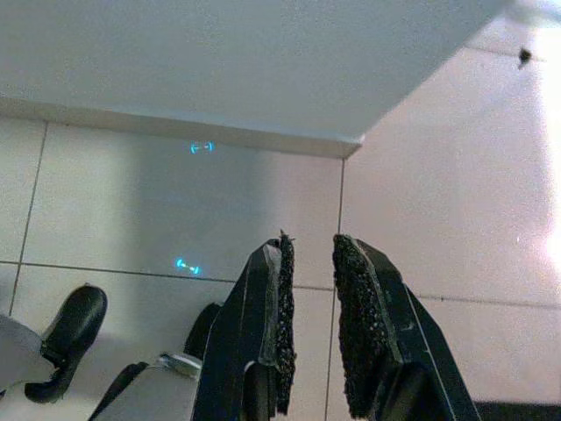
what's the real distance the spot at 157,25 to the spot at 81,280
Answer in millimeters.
468 millimeters
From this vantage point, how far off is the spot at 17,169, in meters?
0.641 meters
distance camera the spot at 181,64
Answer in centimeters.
45.6 centimeters
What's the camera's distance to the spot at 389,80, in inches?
17.9 inches
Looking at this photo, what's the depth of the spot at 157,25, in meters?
0.390 meters
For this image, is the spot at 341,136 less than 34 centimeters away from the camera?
no
